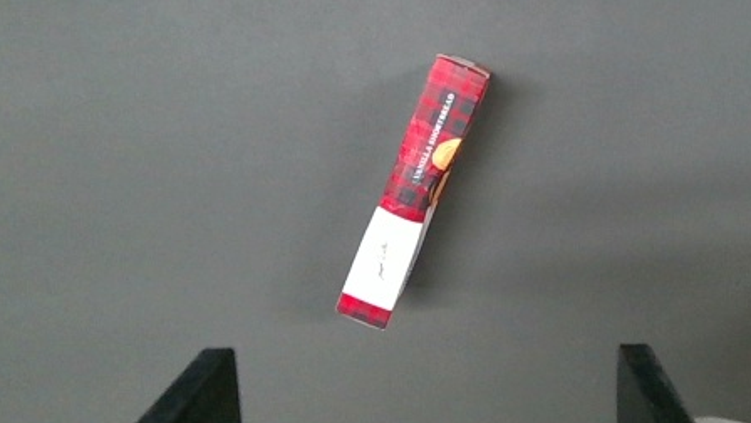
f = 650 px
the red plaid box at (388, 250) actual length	8 inches.
